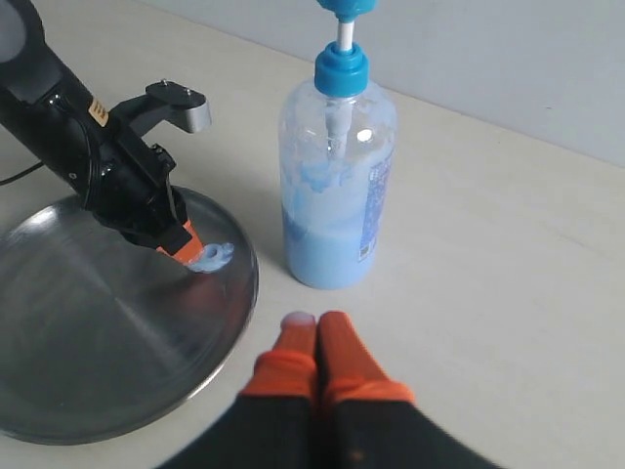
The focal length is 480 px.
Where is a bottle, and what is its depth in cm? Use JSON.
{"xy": [337, 176], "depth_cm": 34.7}
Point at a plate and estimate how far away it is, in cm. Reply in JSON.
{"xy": [88, 331], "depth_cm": 42.2}
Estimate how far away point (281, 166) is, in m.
0.379
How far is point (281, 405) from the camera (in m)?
0.077
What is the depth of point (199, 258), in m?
0.453
